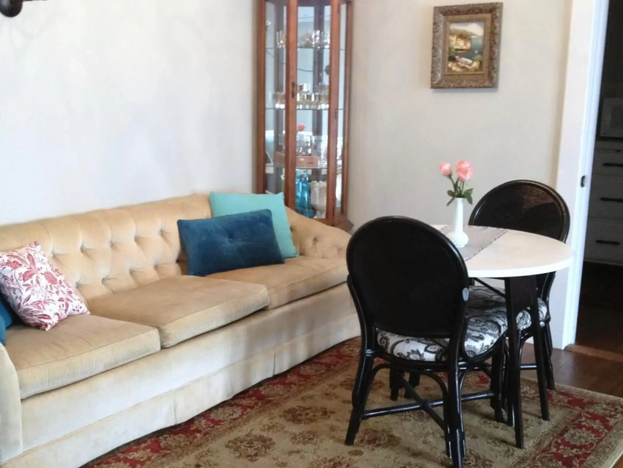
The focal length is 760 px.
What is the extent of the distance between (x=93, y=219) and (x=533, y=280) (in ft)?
6.51

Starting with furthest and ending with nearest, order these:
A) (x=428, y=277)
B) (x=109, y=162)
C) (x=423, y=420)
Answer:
(x=109, y=162), (x=423, y=420), (x=428, y=277)

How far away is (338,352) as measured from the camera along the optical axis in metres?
3.93

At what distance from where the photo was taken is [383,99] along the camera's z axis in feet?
15.3

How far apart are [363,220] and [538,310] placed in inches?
76.7

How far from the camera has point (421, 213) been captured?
183 inches

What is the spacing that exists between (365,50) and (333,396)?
2286 mm

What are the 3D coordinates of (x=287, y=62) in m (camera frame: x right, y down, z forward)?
(-0.14, -1.00, 4.51)

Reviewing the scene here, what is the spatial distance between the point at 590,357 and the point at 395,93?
187 centimetres

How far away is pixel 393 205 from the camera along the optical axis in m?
4.73

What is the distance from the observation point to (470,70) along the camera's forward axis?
14.1 feet

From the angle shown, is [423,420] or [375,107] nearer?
[423,420]

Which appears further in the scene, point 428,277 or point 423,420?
point 423,420

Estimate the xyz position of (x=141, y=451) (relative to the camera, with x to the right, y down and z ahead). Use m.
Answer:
(-0.65, 0.82, 2.84)

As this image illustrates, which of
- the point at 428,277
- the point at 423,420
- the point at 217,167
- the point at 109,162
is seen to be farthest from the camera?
the point at 217,167

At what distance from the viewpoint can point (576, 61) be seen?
393cm

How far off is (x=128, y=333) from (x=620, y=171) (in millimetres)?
4349

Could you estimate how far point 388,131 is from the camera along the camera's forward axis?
468 cm

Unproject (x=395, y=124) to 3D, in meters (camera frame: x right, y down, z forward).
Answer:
(0.50, -0.66, 4.65)

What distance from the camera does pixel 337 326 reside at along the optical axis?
13.1ft

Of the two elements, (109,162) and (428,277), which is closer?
(428,277)

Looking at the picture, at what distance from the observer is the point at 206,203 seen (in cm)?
418

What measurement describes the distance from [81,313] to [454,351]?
1506 millimetres
